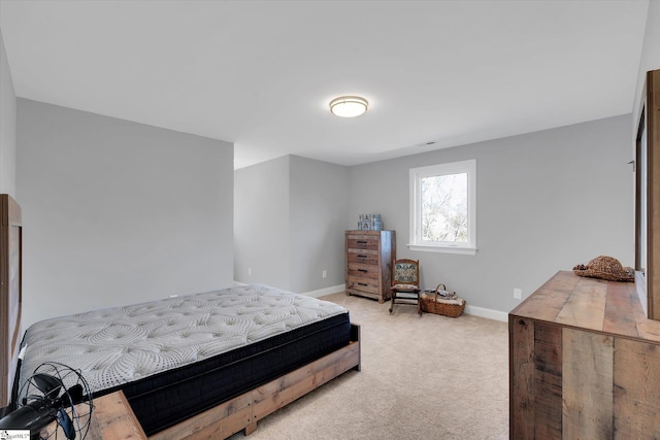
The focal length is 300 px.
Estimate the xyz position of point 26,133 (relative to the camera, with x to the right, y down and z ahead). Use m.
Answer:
(-2.69, -0.77, 2.62)

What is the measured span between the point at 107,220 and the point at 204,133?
4.71ft

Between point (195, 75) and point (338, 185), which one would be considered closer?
point (195, 75)

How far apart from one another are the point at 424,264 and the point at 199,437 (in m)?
3.75

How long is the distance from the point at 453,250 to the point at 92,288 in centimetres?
434

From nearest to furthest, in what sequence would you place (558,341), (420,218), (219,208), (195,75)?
1. (558,341)
2. (195,75)
3. (219,208)
4. (420,218)

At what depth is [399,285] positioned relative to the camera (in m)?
4.32

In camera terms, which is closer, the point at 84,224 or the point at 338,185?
the point at 84,224

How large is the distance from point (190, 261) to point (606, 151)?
15.7 ft

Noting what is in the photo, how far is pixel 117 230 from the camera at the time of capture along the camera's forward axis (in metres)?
3.08

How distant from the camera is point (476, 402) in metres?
2.11

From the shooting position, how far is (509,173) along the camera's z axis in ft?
12.4

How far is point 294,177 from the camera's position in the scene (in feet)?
15.7

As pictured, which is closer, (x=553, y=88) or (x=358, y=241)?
(x=553, y=88)

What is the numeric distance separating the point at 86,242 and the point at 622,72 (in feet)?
15.6

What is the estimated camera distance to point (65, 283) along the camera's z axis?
2.78m

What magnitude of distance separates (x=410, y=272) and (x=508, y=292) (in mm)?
1265

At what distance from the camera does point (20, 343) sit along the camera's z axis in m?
1.74

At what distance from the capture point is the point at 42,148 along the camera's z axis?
106 inches

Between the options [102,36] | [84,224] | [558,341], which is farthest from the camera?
[84,224]

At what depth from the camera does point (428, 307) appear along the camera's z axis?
13.5 ft

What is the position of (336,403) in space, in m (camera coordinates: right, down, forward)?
(0.05, 1.29, 2.08)

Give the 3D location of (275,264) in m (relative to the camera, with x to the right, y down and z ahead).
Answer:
(-0.91, 0.75, 4.99)
